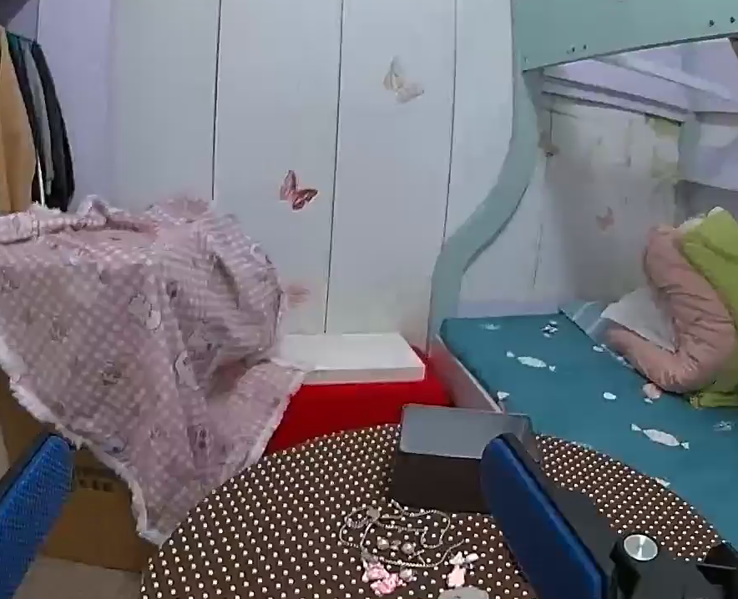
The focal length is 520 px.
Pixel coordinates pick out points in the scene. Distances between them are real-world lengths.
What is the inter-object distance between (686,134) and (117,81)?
2.27 metres

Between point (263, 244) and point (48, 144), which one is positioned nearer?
point (48, 144)

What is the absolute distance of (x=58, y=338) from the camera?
0.88 metres

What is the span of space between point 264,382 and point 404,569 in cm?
110.3

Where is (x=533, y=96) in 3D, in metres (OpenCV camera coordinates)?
(0.616, -0.718, 1.688)

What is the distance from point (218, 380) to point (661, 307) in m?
1.41

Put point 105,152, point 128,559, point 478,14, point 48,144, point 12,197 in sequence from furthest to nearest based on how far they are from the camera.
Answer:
1. point 478,14
2. point 105,152
3. point 48,144
4. point 128,559
5. point 12,197

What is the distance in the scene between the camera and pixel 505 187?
177.4cm

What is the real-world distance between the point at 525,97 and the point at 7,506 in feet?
6.21

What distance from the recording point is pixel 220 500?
0.47 m

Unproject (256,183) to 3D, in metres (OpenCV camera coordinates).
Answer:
(-0.360, -0.379, 1.616)

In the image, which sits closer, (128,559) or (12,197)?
(12,197)

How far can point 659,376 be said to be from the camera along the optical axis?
54.65 inches

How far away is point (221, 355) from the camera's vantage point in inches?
48.03

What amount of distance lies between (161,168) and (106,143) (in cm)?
20.3

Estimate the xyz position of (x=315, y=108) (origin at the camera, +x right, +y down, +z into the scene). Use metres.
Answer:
(-0.161, -0.621, 1.585)

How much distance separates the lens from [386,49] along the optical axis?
1.57 meters

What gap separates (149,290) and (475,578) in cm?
75.2

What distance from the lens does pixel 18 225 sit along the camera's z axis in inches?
37.35

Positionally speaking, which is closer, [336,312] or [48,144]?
[48,144]

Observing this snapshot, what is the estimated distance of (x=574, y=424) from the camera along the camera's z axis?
3.979 feet

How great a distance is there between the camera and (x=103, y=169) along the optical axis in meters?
1.43

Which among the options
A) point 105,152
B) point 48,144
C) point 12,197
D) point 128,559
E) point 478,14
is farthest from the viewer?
point 478,14
